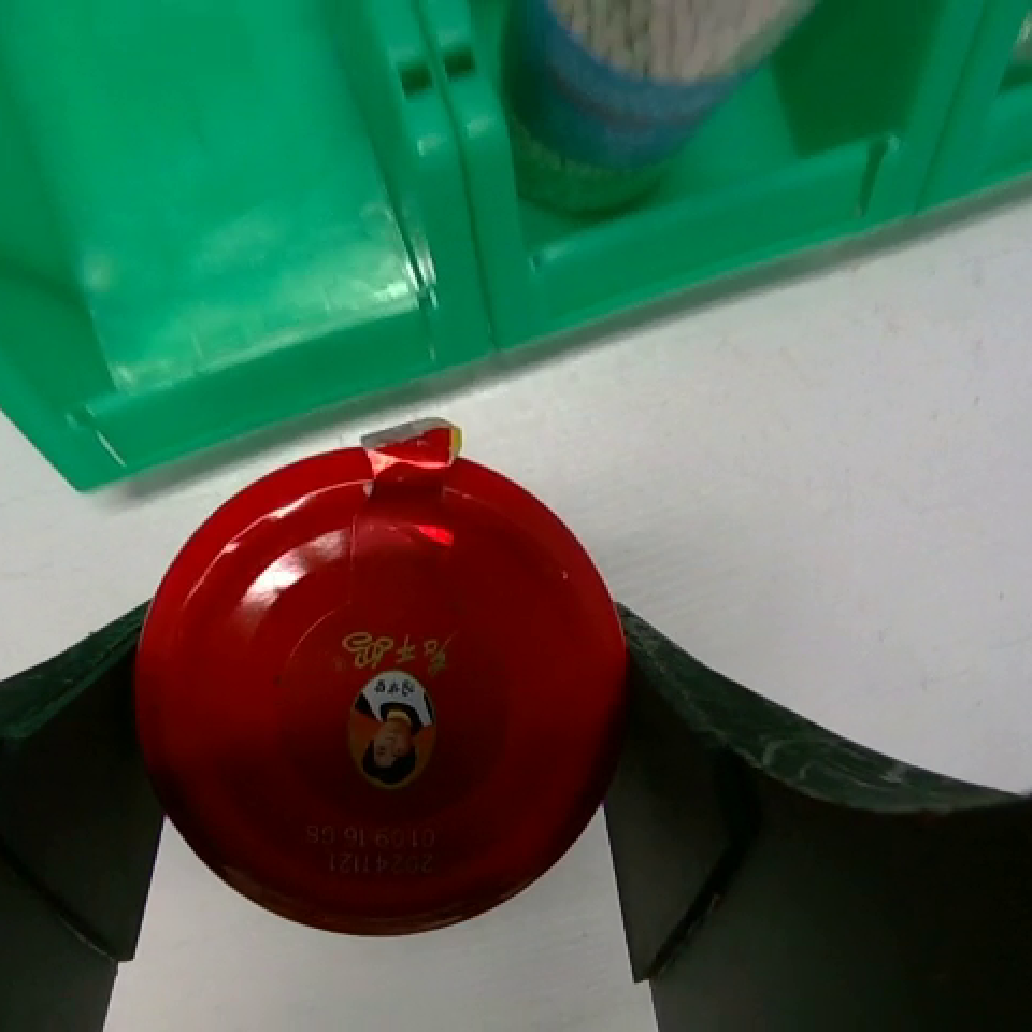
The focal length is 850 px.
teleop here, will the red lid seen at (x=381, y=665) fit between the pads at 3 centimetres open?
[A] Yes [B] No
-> [B] No
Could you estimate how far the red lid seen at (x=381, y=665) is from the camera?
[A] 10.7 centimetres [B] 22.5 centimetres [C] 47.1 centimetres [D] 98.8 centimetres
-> [A] 10.7 centimetres
